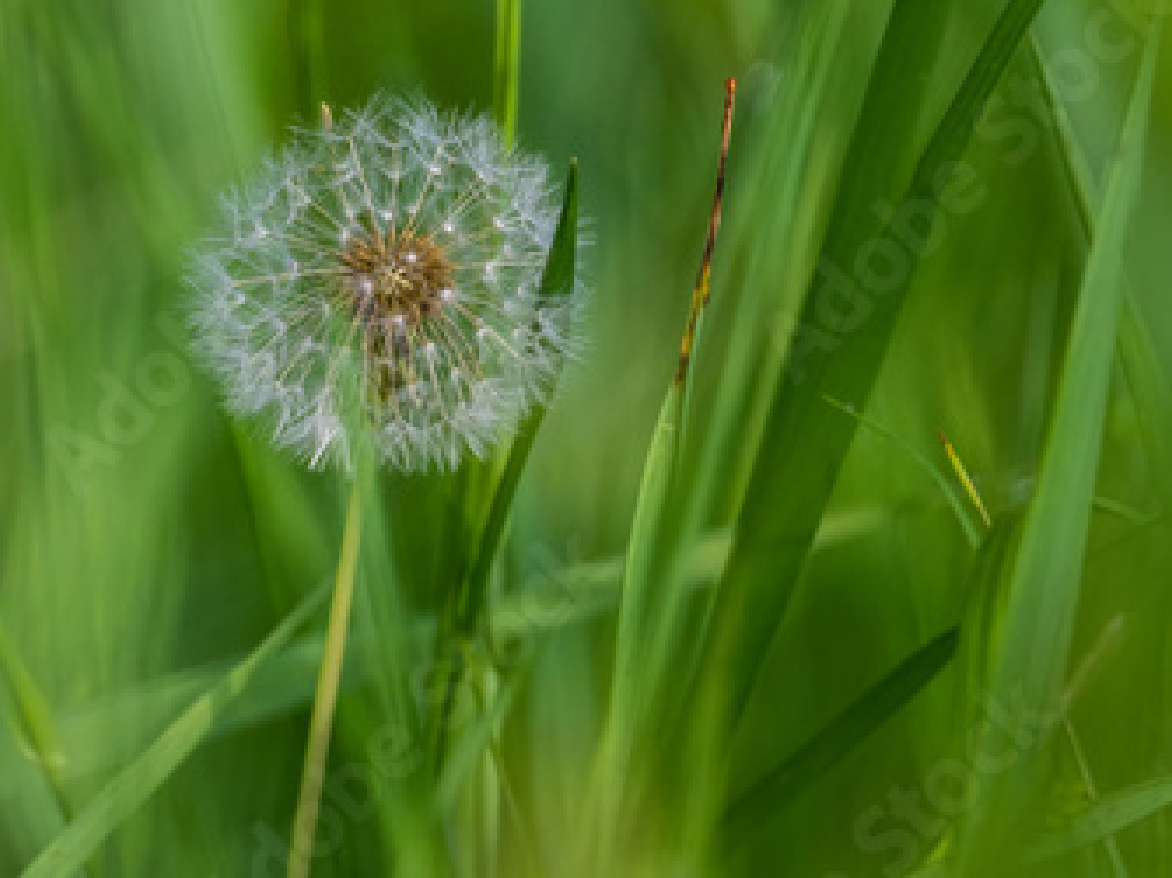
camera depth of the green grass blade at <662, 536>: 30.4 cm
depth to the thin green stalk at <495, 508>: 30.6 cm
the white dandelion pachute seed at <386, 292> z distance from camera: 32.7 cm
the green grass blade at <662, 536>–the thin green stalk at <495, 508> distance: 1.8 cm
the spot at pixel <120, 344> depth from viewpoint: 35.8 cm
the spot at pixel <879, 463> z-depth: 35.3 cm
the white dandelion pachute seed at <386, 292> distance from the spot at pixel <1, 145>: 6.2 cm
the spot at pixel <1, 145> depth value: 36.3 cm
